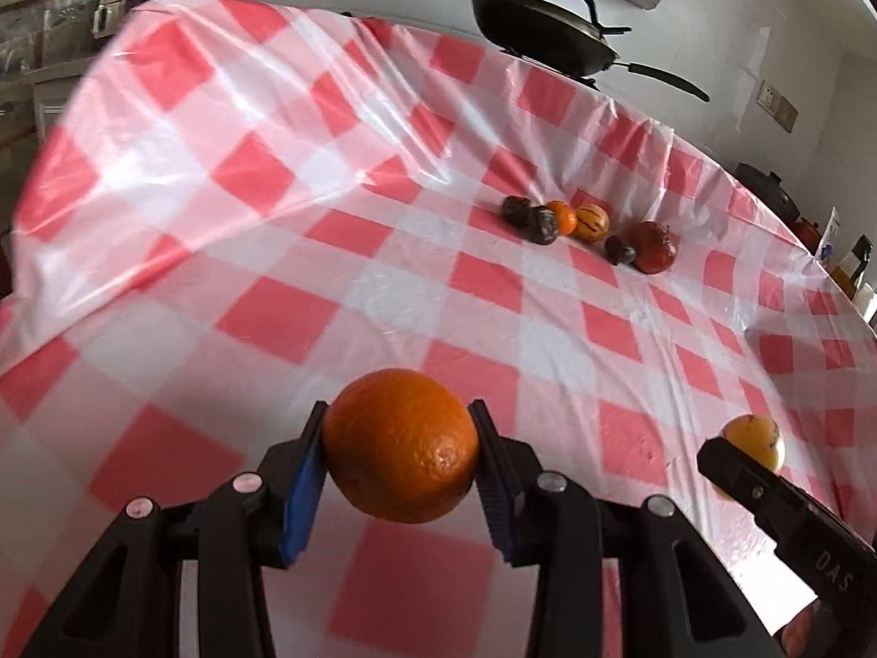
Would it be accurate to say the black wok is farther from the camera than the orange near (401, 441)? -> yes
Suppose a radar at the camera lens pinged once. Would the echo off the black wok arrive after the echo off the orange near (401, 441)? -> yes
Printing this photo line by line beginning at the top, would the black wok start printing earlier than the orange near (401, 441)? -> yes
